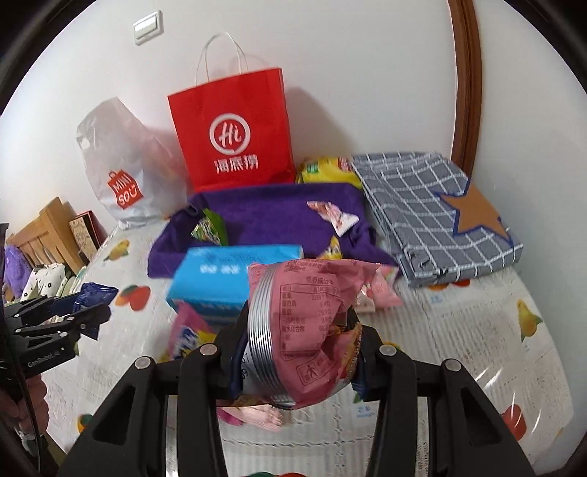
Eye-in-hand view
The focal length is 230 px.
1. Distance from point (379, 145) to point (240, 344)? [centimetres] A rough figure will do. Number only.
57
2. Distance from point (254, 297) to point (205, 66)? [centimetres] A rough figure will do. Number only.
56
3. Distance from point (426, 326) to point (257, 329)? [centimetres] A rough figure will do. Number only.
23
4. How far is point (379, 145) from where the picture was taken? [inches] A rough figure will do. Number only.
20
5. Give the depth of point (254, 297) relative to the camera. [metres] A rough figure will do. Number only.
0.09
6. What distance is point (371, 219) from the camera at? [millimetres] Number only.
394
